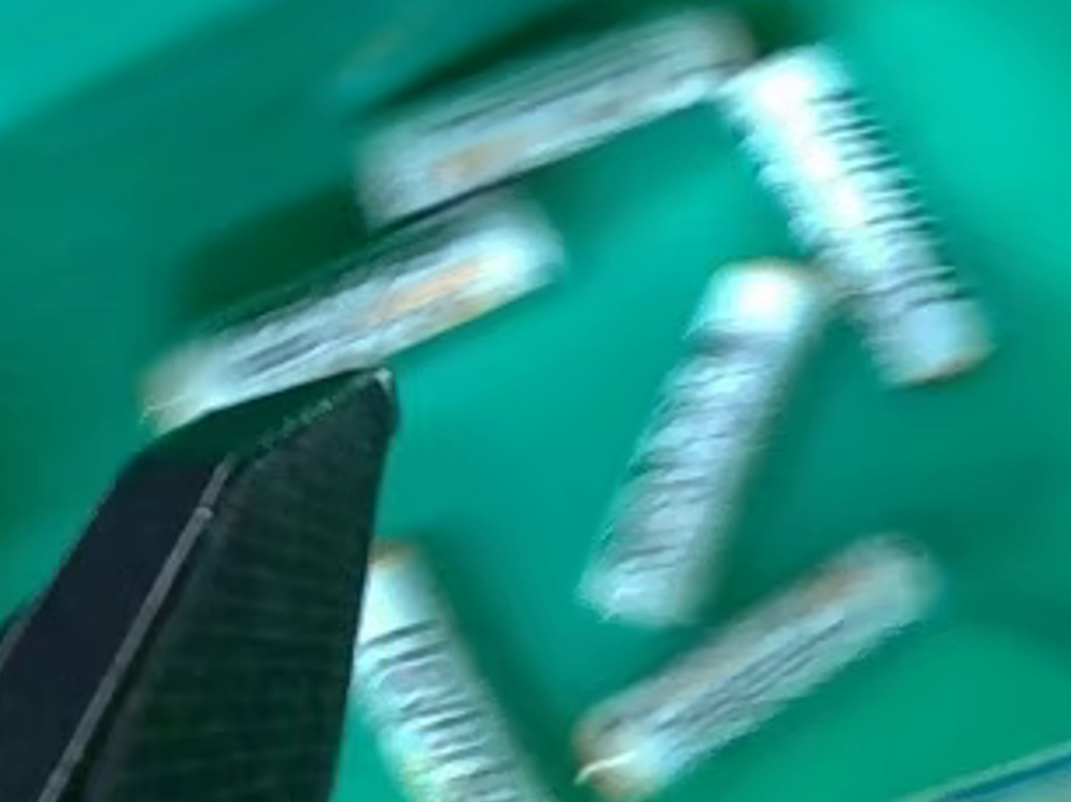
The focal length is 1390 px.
1. Work out how long the batteries at (694, 443) is. A rough figure will do.
~54 millimeters.
2. Give your best guess for how wide the batteries at (694, 443) is. A rough figure will do.
~17 millimeters.
3. Say the depth of the batteries at (694, 443). A rough figure will do.
~189 millimeters.
